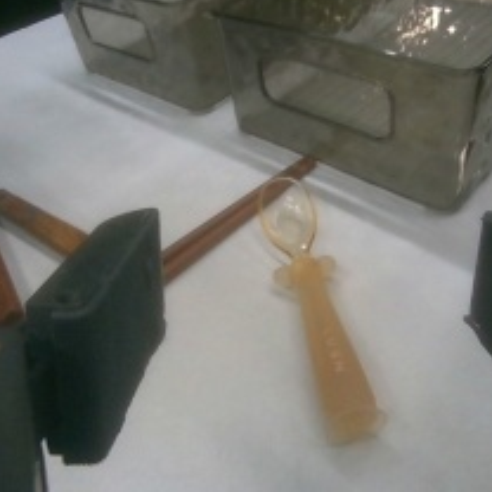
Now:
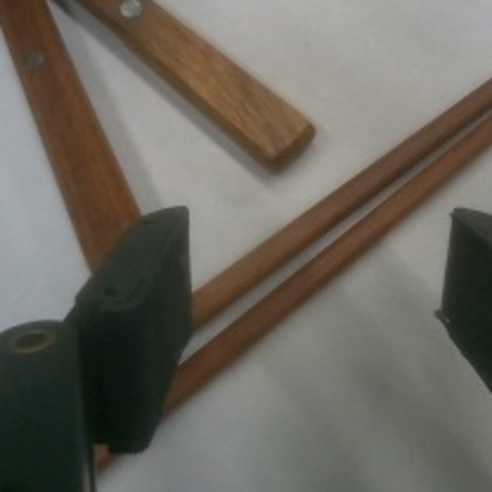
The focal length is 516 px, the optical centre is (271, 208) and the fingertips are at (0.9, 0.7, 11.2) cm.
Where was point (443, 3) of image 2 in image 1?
[196, 193]
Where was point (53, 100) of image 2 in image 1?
out of view
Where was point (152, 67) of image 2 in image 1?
[37, 238]
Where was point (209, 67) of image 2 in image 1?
[66, 233]
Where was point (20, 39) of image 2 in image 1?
out of view
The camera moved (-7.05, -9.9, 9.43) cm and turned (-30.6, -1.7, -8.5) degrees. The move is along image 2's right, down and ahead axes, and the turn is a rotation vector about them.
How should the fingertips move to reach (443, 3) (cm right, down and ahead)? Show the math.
Match in image 1: (196, 193)
Lens distortion: small
With the camera's turn undone = (196, 193) rotated by (30.6, 1.7, 8.5) degrees = (226, -129)
Parallax in x = 226 - 443 = -217 px
Pixels from centre = 226 - 271 = -45 px
Depth = (focal length · move right - pixels from centre · move ahead) / parallax = (516 · (-7.05) - (-45) · 9.43) / (-217) = (-3637.8 - (-424.35)) / (-217) = -3213.45 / (-217) = 14.8 cm
Right of the camera = (x - centre x) · depth / focal length = (443 - 271) · 14.8 / 516 = 4.9 cm
Down from the camera = (y - centre y) · depth / focal length = (3 - 208) · 14.8 / 516 = -5.9 cm
Offset = (right, down, depth) - fingertips = (4.9, -5.9, 14.8) - (0.9, 0.7, 11.2) = (4.0, -6.6, 3.6) cm
Would closing now pinch that exact spot? no
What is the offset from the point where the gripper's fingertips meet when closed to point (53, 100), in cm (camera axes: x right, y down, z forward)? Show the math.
Match in image 1: out of view, so can't triangulate
Depth ≈ 13.2 cm
Right of the camera = (x - centre x) · depth / focal length = (53 - 271) · 13.2 / 516 = -5.6 cm
Down from the camera = (y - centre y) · depth / focal length = (100 - 208) · 13.2 / 516 = -2.8 cm
Offset = (right, down, depth) - fingertips = (-5.6, -2.8, 13.2) - (0.9, 0.7, 11.2) = (-6.5, -3.5, 2.0) cm
Would closing now pinch that exact spot? no
